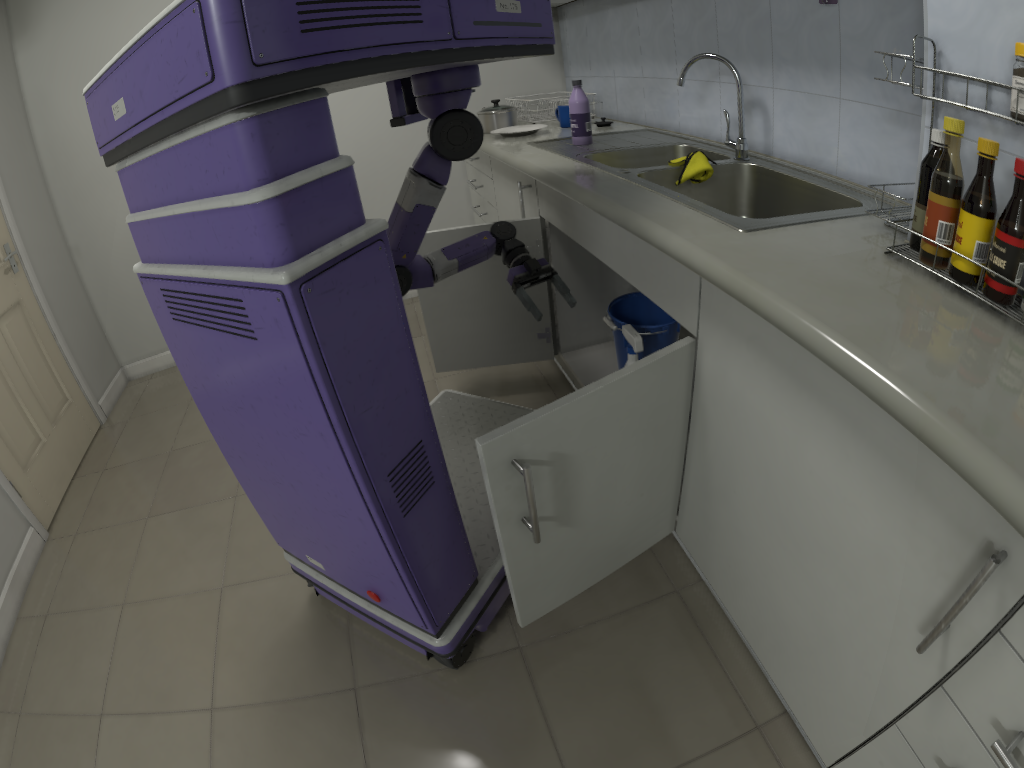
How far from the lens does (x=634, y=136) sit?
1.626 meters

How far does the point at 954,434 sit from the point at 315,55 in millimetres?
726

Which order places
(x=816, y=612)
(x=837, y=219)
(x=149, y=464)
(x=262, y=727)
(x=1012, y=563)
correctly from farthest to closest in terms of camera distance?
(x=149, y=464), (x=262, y=727), (x=837, y=219), (x=816, y=612), (x=1012, y=563)

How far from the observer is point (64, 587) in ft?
4.175

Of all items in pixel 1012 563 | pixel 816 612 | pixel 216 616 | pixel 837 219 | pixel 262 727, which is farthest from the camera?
pixel 216 616

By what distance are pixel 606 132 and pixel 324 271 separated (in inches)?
59.37

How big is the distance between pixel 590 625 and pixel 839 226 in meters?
0.993

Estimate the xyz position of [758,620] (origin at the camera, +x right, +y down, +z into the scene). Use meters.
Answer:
(0.455, 0.437, 0.816)

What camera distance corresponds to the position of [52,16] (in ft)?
4.467

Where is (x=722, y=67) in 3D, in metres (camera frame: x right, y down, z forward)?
(0.630, -0.947, 1.265)

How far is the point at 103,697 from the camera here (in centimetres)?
95.0

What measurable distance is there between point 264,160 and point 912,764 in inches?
43.32

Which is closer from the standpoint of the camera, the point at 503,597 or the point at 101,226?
the point at 503,597

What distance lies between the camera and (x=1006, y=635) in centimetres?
30.2

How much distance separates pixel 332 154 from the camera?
1.785ft

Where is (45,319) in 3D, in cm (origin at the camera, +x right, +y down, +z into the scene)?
(-224.6, -31.1, 177.3)

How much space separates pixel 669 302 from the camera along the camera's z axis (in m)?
0.903

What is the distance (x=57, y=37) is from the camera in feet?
4.713

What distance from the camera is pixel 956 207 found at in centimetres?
49.1

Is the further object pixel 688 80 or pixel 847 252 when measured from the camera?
pixel 688 80

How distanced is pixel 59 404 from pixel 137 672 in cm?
151.8

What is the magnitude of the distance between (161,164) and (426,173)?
0.613 m
